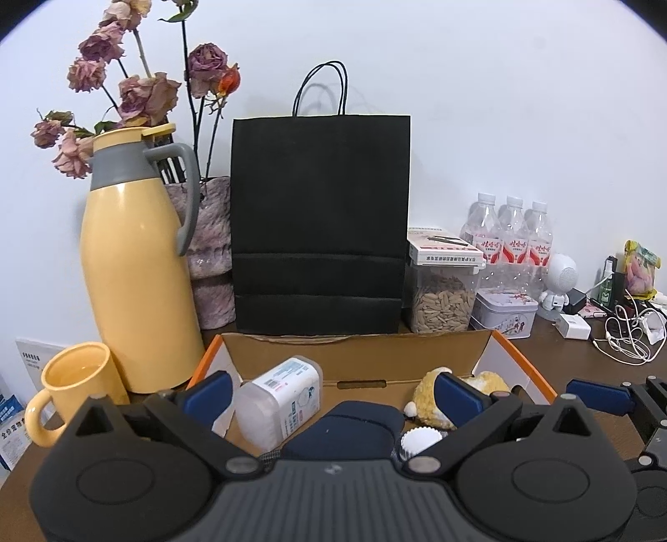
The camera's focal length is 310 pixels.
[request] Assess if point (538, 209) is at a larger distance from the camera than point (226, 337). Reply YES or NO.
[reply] YES
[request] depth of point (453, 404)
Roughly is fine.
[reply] about 12 centimeters
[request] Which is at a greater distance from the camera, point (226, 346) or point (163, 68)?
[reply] point (163, 68)
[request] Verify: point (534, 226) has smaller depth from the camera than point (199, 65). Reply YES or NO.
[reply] NO
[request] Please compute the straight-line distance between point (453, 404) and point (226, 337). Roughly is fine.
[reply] about 27 centimeters
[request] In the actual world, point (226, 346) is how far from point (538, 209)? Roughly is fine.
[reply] about 58 centimeters
